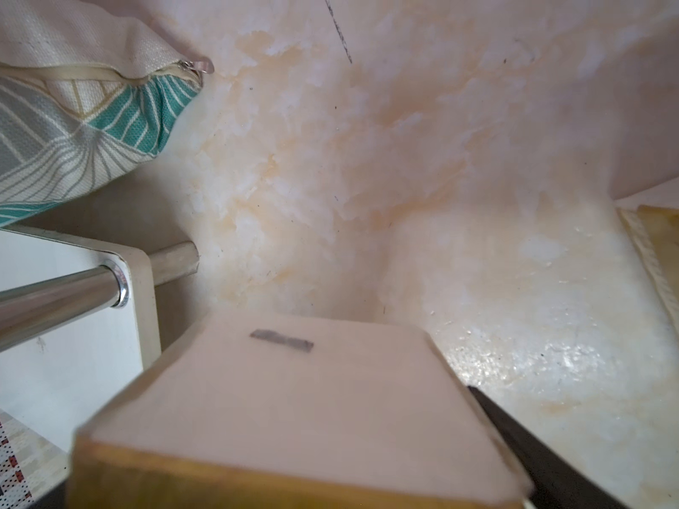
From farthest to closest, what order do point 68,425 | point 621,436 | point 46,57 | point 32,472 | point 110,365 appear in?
point 32,472
point 68,425
point 110,365
point 621,436
point 46,57

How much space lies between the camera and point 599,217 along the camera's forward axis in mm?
147

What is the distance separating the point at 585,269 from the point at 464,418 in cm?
12.6

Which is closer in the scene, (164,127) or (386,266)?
(386,266)

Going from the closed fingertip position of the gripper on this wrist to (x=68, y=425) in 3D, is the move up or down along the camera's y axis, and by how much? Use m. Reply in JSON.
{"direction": "down", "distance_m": 0.096}

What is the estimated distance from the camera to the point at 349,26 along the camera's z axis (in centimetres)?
16.3

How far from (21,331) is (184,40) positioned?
0.199 m

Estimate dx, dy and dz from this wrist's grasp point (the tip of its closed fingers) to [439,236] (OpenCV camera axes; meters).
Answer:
(0.065, -0.059, 0.076)

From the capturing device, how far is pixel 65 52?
0.464ft

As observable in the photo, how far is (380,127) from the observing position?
0.555 ft

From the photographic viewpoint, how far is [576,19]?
0.440 ft

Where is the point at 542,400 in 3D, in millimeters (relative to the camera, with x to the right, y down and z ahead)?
(115, 77, 173)

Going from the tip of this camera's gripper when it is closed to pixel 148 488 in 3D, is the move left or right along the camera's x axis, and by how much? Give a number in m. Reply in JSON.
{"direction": "left", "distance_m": 0.027}

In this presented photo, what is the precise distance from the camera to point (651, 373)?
15.5 cm

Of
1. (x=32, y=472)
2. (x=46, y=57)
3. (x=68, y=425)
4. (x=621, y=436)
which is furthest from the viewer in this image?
(x=32, y=472)

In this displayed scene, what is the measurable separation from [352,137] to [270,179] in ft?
0.210

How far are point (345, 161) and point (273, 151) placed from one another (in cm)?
5.3

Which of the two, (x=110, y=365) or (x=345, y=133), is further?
(x=110, y=365)

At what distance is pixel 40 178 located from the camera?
15.4 cm

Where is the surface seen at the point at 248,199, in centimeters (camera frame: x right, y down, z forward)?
(-6.8, -3.9, 20.8)

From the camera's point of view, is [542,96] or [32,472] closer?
[542,96]

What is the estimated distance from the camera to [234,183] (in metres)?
0.209

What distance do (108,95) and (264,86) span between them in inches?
3.71

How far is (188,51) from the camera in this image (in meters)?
0.198

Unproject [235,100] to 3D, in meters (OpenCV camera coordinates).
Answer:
(-0.074, -0.102, 0.194)

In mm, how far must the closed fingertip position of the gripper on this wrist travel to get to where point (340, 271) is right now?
108

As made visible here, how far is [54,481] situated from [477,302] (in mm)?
859
